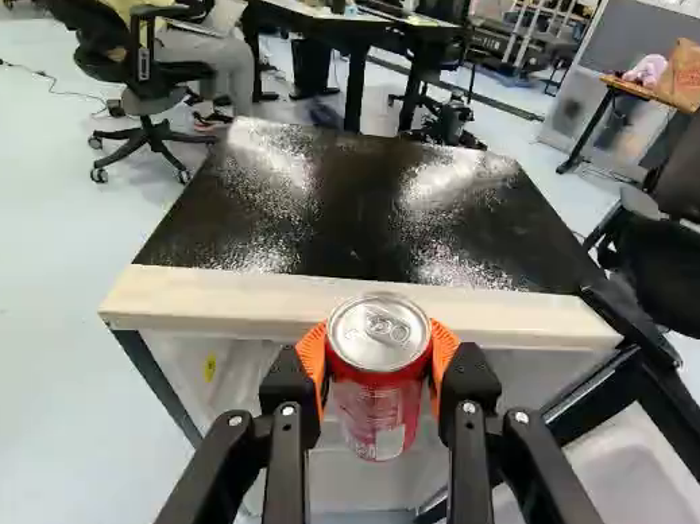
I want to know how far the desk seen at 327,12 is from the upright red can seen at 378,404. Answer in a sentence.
A straight line from the desk seen at 327,12 to the upright red can seen at 378,404 would be 1.94m long.
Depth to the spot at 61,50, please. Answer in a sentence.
The range from the camera to the spot at 61,50 is 3.35m.
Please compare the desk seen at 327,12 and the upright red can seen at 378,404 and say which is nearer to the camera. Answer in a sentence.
Weighing the desk seen at 327,12 against the upright red can seen at 378,404 for camera distance, the nearer is the upright red can.
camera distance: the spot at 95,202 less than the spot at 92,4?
no
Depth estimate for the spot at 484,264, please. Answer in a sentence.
The distance between the lens and the spot at 484,264 is 0.32m.
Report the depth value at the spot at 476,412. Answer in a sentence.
Seen from the camera, the spot at 476,412 lies at a depth of 0.12m.
